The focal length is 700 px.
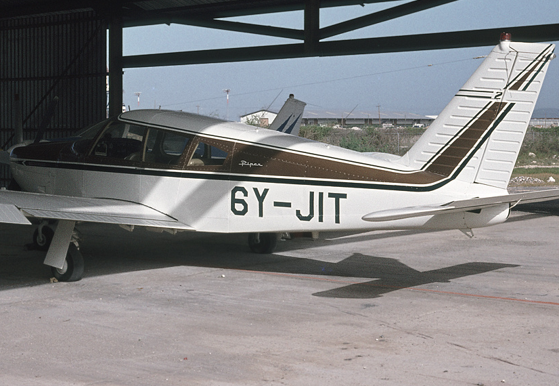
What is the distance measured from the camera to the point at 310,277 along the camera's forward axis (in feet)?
30.8

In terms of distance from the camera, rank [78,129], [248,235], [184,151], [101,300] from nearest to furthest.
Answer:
1. [101,300]
2. [184,151]
3. [248,235]
4. [78,129]

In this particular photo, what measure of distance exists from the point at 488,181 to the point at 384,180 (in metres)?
1.18

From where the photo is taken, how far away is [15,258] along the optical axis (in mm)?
11030

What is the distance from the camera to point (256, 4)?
65.4ft

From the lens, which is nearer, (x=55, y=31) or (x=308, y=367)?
(x=308, y=367)

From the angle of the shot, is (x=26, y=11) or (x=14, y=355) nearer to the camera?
(x=14, y=355)

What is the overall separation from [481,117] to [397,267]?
284 cm

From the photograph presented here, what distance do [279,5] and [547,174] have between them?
57.4 feet

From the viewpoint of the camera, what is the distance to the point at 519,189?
23.3 m

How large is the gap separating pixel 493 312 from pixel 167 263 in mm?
5114

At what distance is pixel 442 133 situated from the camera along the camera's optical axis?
8396 mm

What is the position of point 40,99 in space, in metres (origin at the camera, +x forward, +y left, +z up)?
(21.43, 7.45, 2.90)

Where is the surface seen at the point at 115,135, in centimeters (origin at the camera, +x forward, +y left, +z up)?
(997, 237, 83)

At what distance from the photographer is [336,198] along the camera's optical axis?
8487 mm

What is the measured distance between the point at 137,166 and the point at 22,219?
6.94ft

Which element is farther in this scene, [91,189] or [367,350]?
[91,189]

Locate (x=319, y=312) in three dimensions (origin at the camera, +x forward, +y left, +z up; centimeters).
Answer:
(738, -42, -126)

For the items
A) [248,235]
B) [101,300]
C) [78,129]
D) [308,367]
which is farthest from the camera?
[78,129]

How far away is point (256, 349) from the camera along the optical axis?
599cm

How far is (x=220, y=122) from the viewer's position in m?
9.75

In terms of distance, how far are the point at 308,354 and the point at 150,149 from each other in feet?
15.6

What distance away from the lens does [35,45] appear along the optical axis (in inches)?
849
